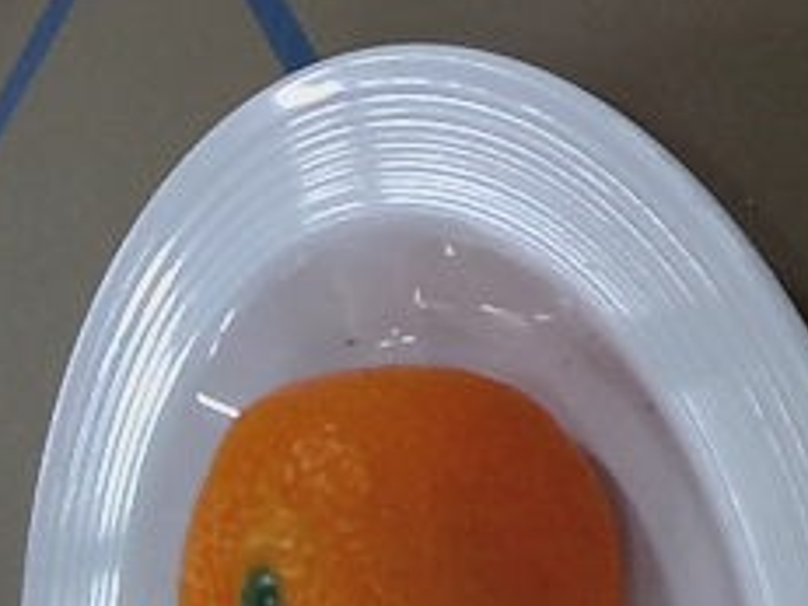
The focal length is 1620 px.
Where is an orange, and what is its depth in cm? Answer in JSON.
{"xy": [404, 558], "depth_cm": 23.2}
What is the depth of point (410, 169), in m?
0.275
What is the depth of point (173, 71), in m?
0.389
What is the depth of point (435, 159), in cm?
27.0
